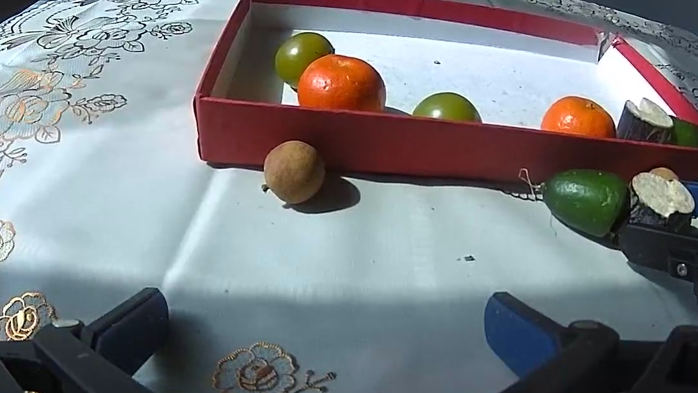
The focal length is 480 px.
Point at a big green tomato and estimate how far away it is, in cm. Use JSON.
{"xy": [442, 106], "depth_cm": 21.4}
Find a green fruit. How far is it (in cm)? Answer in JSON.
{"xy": [585, 199], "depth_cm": 19.1}
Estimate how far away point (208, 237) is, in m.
0.18
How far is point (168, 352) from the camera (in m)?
0.14
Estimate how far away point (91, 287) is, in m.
0.15
